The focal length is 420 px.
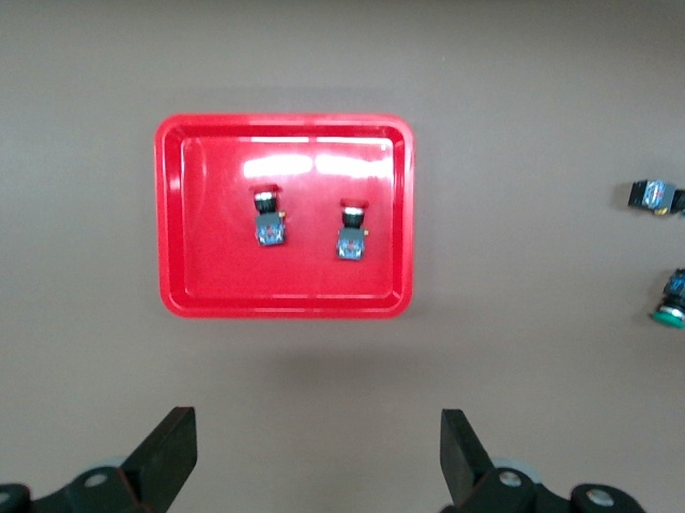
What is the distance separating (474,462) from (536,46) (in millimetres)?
585

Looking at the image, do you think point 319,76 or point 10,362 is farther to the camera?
point 10,362

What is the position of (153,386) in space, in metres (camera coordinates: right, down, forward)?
(-0.274, 0.178, 0.586)

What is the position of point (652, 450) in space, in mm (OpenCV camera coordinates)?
(445, 275, 598)

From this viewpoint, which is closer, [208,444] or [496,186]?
[496,186]

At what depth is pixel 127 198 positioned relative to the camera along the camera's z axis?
0.56 m

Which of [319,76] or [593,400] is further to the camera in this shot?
[593,400]

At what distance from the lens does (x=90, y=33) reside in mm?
538

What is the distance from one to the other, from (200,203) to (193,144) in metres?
0.08

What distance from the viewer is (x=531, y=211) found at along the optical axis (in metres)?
0.56

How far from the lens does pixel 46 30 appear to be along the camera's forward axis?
0.54 metres

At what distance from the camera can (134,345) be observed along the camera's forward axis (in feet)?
1.91

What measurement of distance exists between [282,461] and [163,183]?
16.58 inches

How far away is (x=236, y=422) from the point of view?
1.942ft

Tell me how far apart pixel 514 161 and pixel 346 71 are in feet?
0.84

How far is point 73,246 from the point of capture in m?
0.57

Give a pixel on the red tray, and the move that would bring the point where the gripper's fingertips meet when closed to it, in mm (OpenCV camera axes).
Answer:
[172,214], offset (-218, -124, 382)

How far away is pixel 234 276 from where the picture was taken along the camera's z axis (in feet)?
1.87
